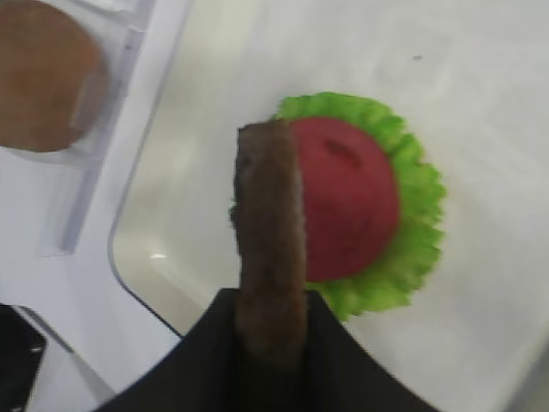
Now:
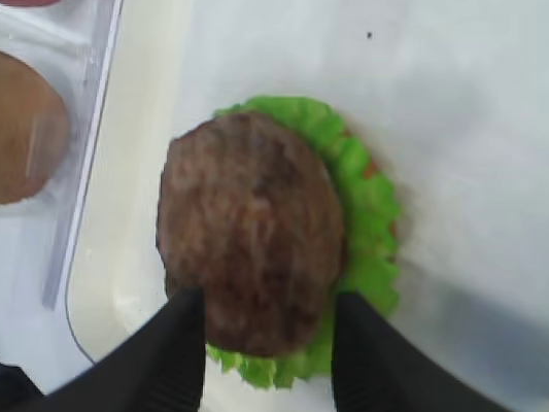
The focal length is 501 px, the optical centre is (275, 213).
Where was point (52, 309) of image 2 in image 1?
[70, 253]
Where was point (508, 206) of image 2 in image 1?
[514, 194]
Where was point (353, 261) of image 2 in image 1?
[401, 225]
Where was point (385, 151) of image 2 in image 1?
[424, 145]
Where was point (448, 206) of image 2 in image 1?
[469, 190]
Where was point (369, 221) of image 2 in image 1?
[417, 197]
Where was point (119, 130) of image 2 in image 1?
[176, 98]
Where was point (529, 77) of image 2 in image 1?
[541, 106]
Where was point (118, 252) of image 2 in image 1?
[155, 205]
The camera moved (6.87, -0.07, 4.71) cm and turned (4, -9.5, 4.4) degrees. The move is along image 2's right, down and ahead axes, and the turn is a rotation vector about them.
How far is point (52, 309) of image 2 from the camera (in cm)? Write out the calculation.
Same point in image 1: (70, 253)
Lens distortion: small
Without the rotation = (70, 253) rotated by (-4, 9.5, -4.4) degrees = (165, 297)
Shift in x = 165 − 52 = 113 px
Pixels from centre = 165 − 275 = -110 px
Depth = (focal length × move right − pixels from centre × move ahead) / shift = (501 × 6.87 − (-110) × 4.71) / 113 = (3441.87 − (-518.1)) / 113 = 3959.97 / 113 = 35.0 cm
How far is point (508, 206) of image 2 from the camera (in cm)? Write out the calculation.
Same point in image 1: (514, 194)
Lens distortion: small
Without the rotation = (514, 194) rotated by (-4, 9.5, -4.4) degrees = (624, 205)
Shift in x = 624 − 508 = 116 px
Pixels from centre = 624 − 275 = 349 px
Depth = (focal length × move right − pixels from centre × move ahead) / shift = (501 × 6.87 − 349 × 4.71) / 116 = (3441.87 − 1643.79) / 116 = 1798.08 / 116 = 15.5 cm
